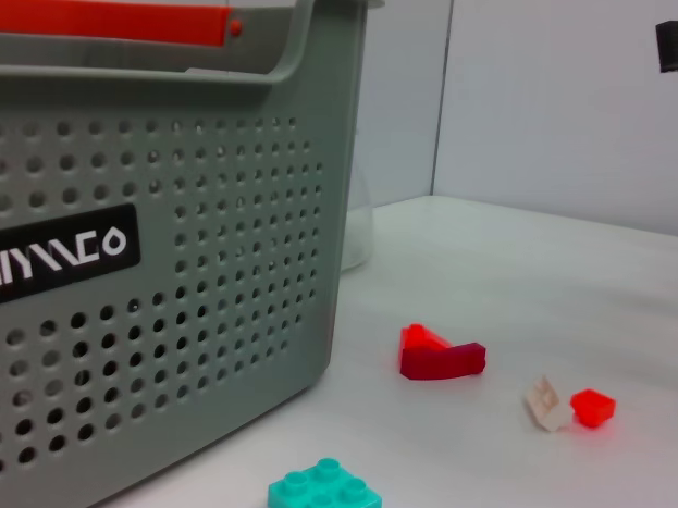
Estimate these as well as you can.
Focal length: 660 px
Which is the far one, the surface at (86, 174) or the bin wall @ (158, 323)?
bin wall @ (158, 323)
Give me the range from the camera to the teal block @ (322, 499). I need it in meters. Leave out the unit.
0.246
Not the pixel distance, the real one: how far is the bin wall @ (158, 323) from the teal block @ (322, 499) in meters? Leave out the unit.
0.089
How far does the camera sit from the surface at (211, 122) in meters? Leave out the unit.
0.242
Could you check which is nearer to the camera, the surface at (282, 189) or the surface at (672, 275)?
surface at (282, 189)
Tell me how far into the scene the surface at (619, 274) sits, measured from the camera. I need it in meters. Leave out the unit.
0.594
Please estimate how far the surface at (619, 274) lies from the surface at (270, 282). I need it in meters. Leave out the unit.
0.414
